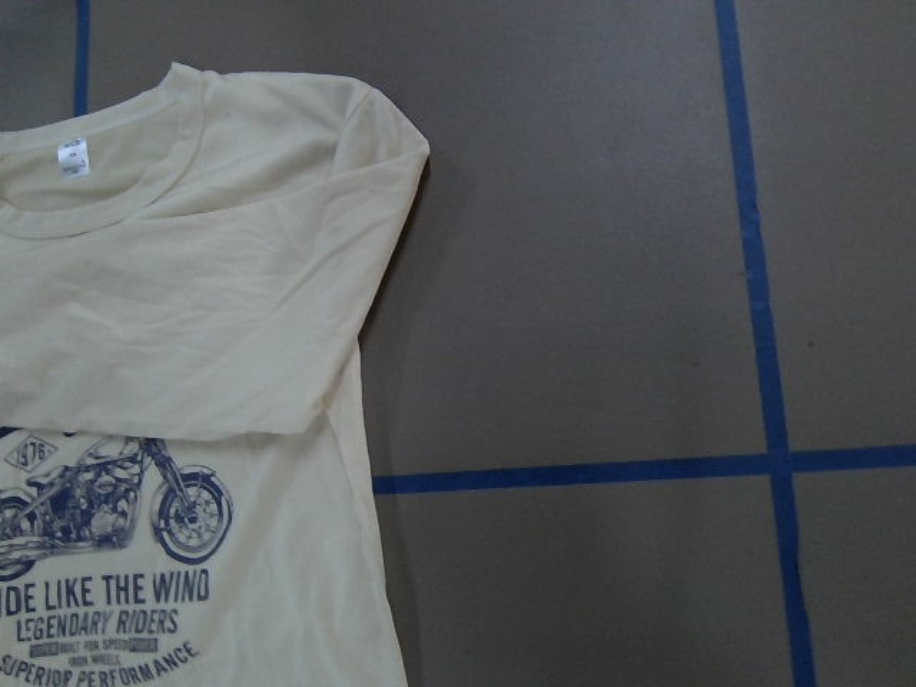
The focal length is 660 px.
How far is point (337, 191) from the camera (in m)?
0.373
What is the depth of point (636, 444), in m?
0.337
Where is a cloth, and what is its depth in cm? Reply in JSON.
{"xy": [202, 228], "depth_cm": 39.8}
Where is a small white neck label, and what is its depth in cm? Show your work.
Position in the image: (72, 153)
Edges: (70, 141), (76, 176)
Apparent size = √((76 − 70)² + (176 − 141)²) = 36 px
Real size ≈ 2.4 cm
Distance from the camera = focal length × real size / apparent size = 660 × 2.4 / 36 = 44.0 cm
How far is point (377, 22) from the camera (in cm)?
39.7
